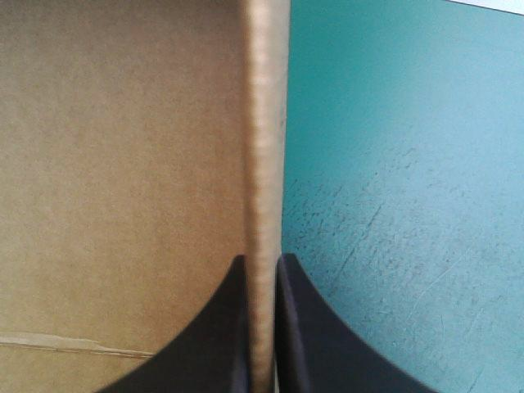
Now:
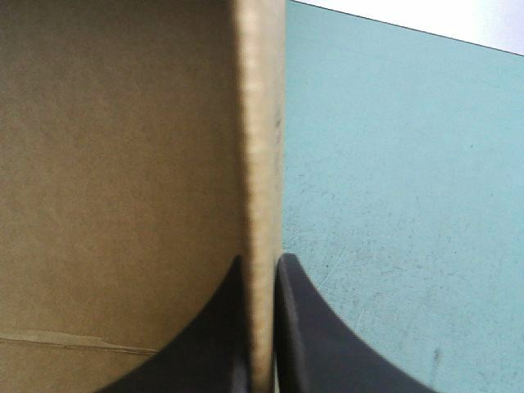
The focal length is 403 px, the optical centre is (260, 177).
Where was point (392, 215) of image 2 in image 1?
out of view
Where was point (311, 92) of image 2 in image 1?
[452, 88]
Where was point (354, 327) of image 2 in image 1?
[470, 324]
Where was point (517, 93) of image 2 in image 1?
out of view
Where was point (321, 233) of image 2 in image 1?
[445, 228]
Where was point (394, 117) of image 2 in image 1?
out of view
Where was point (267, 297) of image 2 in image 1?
moved
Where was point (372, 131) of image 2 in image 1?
[518, 131]
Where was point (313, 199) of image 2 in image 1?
[441, 194]
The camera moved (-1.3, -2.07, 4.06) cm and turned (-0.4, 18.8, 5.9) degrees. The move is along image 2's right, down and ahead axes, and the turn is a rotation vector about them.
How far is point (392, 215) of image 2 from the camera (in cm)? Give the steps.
In image 1: out of view, so can't triangulate
Depth ≈ 40.9 cm
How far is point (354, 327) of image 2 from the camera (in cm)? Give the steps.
In image 1: (470, 324)
Lens distortion: small
Without the rotation = (470, 324) rotated by (0.4, -18.8, -5.9) degrees = (334, 292)
Disparity in y = 292 - 327 = -35 px
Pixels from centre = 292 - 177 = 115 px
Depth = (focal length · move down - pixels from centre · move ahead) / disparity = (403 · (-2.07) - 115 · 4.06) / (-35) = (-834.21 - 466.9) / (-35) = -1301.11 / (-35) = 37.2 cm
